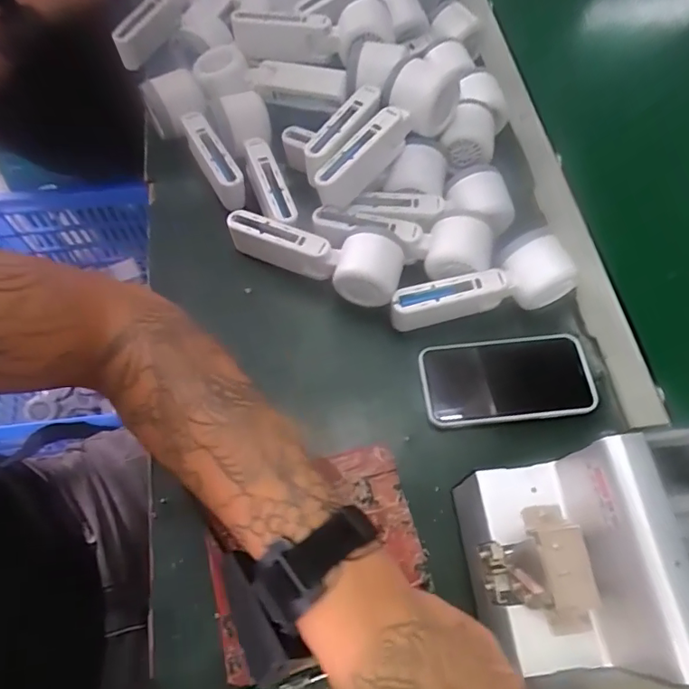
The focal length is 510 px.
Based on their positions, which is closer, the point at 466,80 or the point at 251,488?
the point at 251,488

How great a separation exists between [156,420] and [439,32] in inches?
19.83

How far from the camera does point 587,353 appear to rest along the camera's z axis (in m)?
0.454

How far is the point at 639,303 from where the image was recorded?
1166 millimetres

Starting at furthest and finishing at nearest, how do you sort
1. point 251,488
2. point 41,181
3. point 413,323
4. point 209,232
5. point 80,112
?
1. point 41,181
2. point 80,112
3. point 209,232
4. point 413,323
5. point 251,488

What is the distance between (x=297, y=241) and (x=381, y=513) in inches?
9.49

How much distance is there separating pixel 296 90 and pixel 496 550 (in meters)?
0.448

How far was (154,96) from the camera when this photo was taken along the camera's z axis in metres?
0.491

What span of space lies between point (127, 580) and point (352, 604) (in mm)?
319

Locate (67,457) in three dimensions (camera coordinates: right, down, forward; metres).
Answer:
(-0.309, 0.127, 0.555)

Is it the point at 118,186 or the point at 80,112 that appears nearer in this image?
the point at 80,112

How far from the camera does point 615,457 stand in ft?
0.927

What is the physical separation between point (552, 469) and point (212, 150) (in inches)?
15.63

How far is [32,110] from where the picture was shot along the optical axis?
707mm

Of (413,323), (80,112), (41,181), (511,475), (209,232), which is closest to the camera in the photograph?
(511,475)

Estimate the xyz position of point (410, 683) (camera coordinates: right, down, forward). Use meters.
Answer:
(0.031, 0.160, 0.234)

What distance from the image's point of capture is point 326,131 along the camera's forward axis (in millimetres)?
451

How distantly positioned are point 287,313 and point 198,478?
224mm

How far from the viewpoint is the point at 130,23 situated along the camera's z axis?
0.521 m

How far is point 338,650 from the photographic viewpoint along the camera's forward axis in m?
0.238

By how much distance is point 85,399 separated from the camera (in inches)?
37.51

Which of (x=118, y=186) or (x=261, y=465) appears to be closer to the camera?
(x=261, y=465)

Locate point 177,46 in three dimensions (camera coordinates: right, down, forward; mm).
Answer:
(-180, -320, 555)
